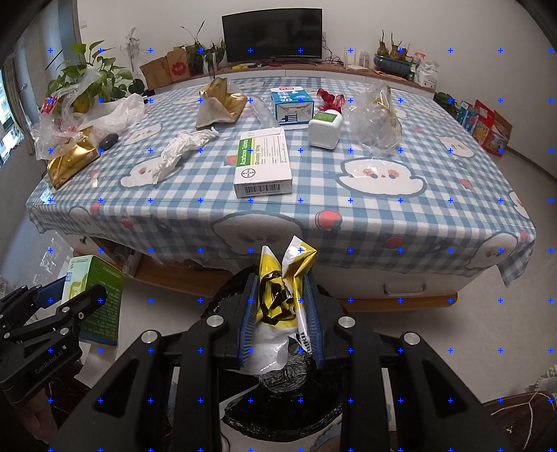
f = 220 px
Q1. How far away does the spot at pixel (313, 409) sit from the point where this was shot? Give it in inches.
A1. 10.6

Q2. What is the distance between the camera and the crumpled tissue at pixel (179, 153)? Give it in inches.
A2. 10.8

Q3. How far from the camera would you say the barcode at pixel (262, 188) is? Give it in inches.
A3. 8.9

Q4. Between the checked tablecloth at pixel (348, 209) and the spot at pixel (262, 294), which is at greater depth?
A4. checked tablecloth at pixel (348, 209)

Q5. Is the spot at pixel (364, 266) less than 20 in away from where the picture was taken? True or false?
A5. True

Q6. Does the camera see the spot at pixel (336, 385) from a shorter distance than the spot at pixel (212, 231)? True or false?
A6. False

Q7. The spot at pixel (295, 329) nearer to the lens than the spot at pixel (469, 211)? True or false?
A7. True

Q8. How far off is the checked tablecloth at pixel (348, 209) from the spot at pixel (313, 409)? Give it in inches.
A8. 13.2

